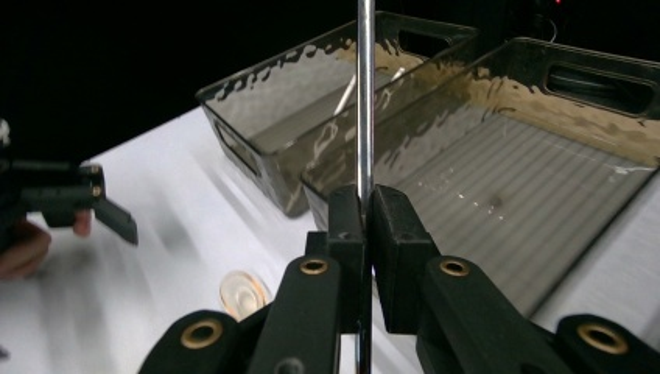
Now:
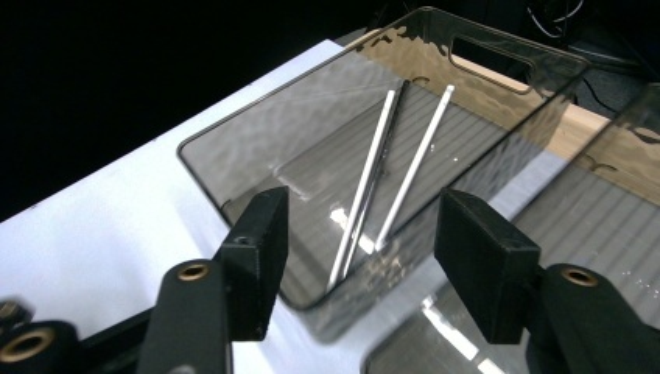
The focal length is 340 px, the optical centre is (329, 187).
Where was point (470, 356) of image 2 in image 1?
hidden
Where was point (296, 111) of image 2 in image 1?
[282, 81]
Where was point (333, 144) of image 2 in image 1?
[311, 110]
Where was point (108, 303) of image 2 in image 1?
[140, 209]
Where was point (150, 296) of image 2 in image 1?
[170, 204]
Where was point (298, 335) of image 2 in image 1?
[273, 216]
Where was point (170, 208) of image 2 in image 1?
[188, 155]
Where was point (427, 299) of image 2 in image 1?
hidden
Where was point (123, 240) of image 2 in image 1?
[153, 175]
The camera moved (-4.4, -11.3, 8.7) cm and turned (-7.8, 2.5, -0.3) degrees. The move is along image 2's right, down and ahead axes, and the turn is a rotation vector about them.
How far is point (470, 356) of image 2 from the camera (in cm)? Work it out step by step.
Match in image 1: hidden, so can't triangulate
Depth by eye ≈ 20.1 cm
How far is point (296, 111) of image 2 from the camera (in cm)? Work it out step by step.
Match in image 1: (282, 81)
Lens distortion: small
Without the rotation = (282, 81) rotated by (7.8, -2.5, 0.3) degrees = (264, 26)
Shift in y = 26 − 111 = -85 px
Pixels from centre = 26 − 187 = -161 px
Depth = (focal length × move down − pixels from centre × move ahead) ÷ shift = (340 × (-11.3) − (-161) × 8.7) ÷ (-85) = (-3842 − (-1400.7)) ÷ (-85) = -2441.3 ÷ (-85) = 28.7 cm
